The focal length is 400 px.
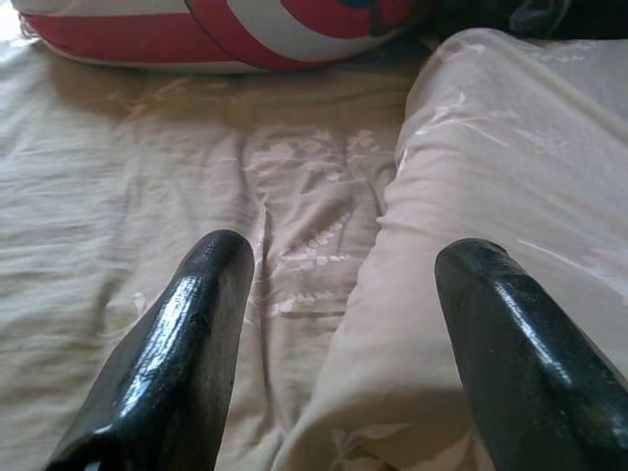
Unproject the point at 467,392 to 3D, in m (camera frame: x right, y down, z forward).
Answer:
(0.034, 0.035, 0.090)

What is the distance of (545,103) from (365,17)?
0.280m

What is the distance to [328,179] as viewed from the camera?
18.96 inches

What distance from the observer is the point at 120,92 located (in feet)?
1.832

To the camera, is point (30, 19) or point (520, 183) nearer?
point (520, 183)

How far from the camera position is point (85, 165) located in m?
0.456

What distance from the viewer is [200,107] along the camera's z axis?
552 mm

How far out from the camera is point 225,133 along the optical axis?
1.708 ft

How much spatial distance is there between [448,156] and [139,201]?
32.1 centimetres

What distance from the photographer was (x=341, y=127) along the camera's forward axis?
21.74 inches

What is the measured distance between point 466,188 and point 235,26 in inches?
15.51

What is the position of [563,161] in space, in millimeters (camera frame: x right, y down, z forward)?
(218, -68, 350)

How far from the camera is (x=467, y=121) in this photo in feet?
1.317

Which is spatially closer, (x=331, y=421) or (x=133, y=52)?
(x=331, y=421)

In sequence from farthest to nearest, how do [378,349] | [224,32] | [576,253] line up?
[224,32] > [576,253] > [378,349]

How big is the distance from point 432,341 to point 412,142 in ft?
0.819

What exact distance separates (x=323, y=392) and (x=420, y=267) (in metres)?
0.105

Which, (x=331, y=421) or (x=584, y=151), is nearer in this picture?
(x=331, y=421)

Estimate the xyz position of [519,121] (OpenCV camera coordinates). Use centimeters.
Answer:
(20.3, -11.8, 39.8)

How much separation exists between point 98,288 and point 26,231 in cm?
11.3

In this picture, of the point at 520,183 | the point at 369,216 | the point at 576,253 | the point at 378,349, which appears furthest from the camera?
the point at 369,216

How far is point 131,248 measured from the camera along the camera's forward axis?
14.97 inches

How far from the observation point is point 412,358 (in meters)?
0.226
